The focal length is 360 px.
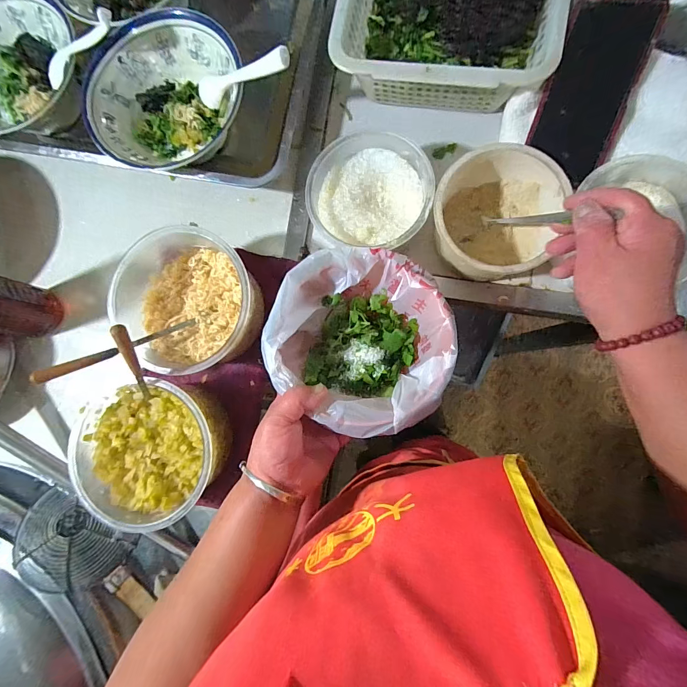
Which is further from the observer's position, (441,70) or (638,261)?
(441,70)

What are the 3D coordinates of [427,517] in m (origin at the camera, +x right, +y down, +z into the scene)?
(0.059, 0.122, 0.248)

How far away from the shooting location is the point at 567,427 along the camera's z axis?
1.224 metres

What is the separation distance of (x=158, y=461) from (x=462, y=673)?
1.192 feet

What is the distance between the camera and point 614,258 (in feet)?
0.873

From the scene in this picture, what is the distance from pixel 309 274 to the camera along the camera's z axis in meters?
0.381

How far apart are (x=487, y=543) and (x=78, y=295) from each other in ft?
1.855

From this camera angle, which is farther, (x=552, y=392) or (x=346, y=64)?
(x=552, y=392)

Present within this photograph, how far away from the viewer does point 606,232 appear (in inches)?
10.84

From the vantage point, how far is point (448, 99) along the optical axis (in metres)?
0.426

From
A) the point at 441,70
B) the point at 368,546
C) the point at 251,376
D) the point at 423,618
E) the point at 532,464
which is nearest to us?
the point at 423,618

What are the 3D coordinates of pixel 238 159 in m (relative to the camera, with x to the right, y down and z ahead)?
(-0.145, -0.254, 0.494)

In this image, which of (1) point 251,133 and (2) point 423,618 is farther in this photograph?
(1) point 251,133

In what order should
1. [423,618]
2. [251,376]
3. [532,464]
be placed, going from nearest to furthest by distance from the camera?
[423,618] → [251,376] → [532,464]

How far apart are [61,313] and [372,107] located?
1.670 ft

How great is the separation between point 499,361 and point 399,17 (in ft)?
3.499

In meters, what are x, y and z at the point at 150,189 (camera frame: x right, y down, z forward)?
(-0.266, -0.212, 0.494)

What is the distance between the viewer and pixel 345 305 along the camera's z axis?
40.2cm

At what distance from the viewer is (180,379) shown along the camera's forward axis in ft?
1.497

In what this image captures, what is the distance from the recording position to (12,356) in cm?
45.2

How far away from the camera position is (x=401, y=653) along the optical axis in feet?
0.553

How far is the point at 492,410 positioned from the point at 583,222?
1100 millimetres

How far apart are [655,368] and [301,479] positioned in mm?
299
